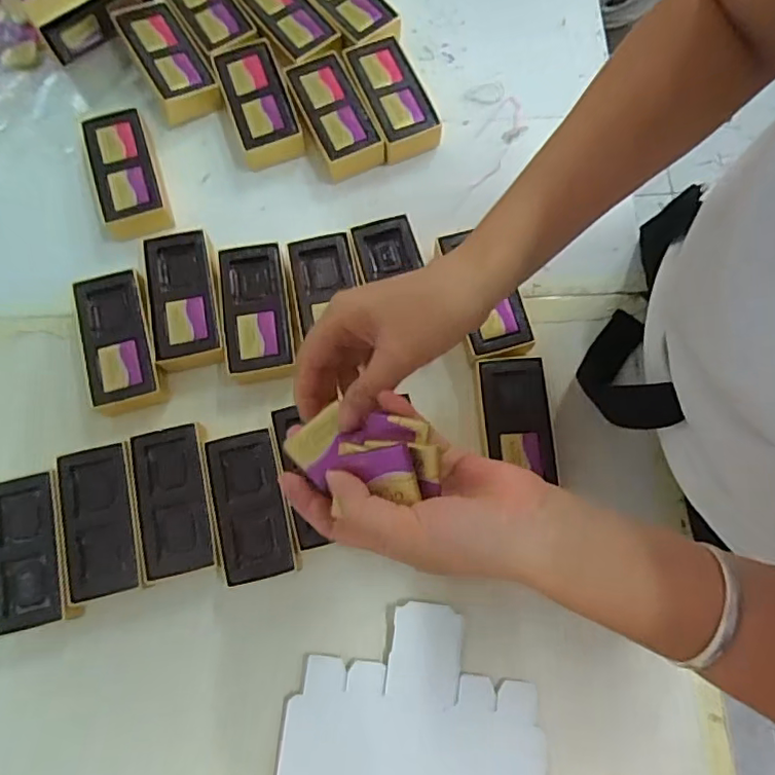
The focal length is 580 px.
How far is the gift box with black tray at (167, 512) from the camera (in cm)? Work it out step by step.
Opposite edges: (161, 431), (182, 574)
Actual size ≈ 11.5 cm
Apparent size = √((182 - 161)² + (574 - 431)²) = 145 px
Distance from the camera = focal length · actual size / apparent size = 580 · 11.5 / 145 = 46.0 cm
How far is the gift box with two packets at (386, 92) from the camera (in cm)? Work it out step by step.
Opposite edges: (371, 41), (418, 155)
Actual size ≈ 11.8 cm
Apparent size = √((418 - 371)² + (155 - 41)²) = 123 px
Distance from the camera = focal length · actual size / apparent size = 580 · 11.8 / 123 = 55.6 cm
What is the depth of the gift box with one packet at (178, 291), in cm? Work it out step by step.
Opposite edges: (172, 233), (189, 368)
Actual size ≈ 11.8 cm
Apparent size = √((189 - 172)² + (368 - 233)²) = 136 px
Distance from the camera = focal length · actual size / apparent size = 580 · 11.8 / 136 = 50.3 cm
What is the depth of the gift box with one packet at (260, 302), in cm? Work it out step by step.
Opposite edges: (248, 245), (262, 375)
Actual size ≈ 11.3 cm
Apparent size = √((262 - 248)² + (375 - 245)²) = 131 px
Distance from the camera = focal length · actual size / apparent size = 580 · 11.3 / 131 = 50.0 cm
